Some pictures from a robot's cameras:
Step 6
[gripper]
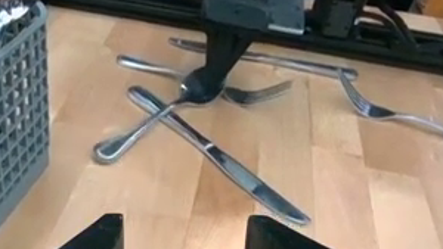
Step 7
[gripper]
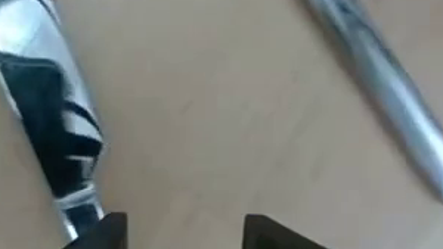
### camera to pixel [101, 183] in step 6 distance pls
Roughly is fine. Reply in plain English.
About 15 inches from the camera.

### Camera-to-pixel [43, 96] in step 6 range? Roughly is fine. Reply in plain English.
Roughly 13 inches.

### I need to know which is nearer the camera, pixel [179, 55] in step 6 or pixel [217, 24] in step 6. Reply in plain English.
Going with pixel [217, 24] in step 6.

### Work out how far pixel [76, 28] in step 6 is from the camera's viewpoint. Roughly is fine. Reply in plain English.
I'd say 22 inches.

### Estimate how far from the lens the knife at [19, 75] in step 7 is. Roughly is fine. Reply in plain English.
It's about 5 inches away.

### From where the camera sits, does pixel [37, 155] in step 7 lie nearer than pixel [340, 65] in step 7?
yes

